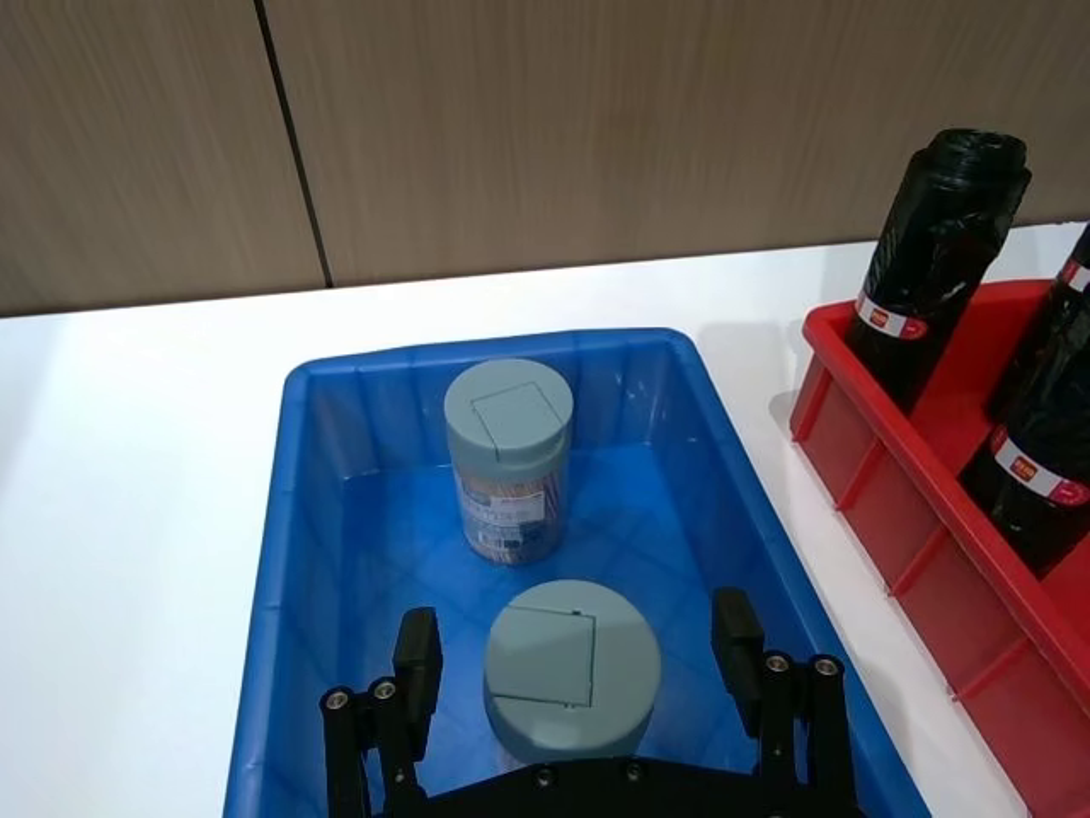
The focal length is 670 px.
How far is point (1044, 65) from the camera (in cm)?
43.3
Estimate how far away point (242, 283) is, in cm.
41.9
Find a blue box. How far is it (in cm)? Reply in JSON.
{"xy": [671, 518], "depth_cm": 31.1}
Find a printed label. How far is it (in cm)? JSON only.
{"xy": [906, 328], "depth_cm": 27.9}
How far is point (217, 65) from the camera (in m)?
0.338
